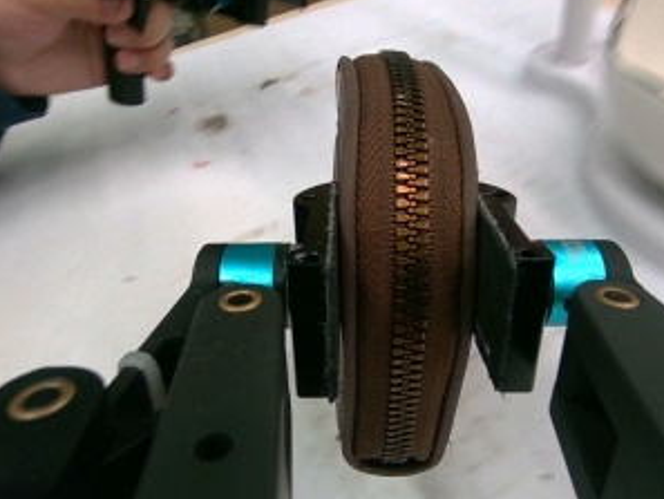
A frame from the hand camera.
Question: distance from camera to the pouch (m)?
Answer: 0.089 metres from the camera.

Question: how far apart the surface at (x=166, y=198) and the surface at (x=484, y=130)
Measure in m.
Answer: About 0.200 metres.

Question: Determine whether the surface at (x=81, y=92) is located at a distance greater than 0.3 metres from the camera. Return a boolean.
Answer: true

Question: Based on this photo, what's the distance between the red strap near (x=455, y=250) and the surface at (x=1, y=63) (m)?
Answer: This photo doesn't show any red strap.

